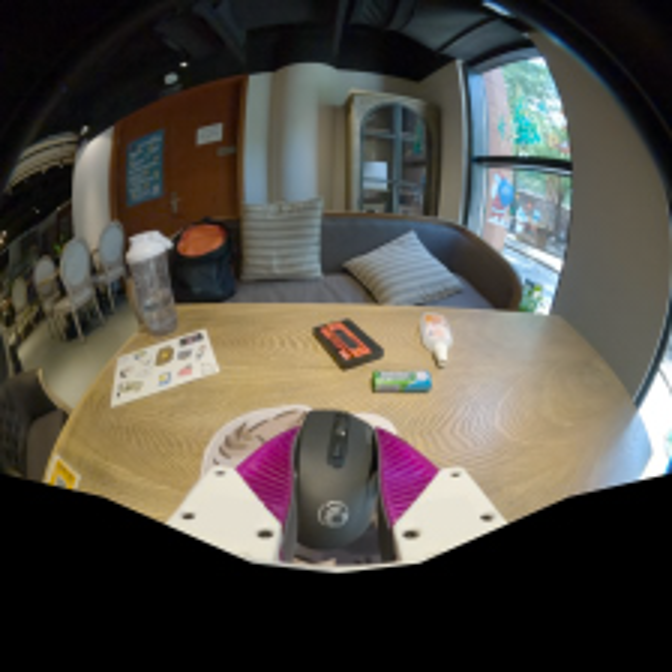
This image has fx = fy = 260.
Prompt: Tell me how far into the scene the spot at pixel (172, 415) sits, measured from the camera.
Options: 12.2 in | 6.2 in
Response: 12.2 in

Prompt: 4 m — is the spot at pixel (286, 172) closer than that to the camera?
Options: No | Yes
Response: Yes

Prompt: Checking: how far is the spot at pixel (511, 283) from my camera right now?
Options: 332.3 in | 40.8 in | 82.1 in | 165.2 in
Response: 40.8 in

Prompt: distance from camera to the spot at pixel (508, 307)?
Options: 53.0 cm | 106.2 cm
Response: 106.2 cm

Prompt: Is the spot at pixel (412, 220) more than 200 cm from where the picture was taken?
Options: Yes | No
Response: No

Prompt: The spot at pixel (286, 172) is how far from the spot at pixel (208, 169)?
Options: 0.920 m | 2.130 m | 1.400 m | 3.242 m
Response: 0.920 m

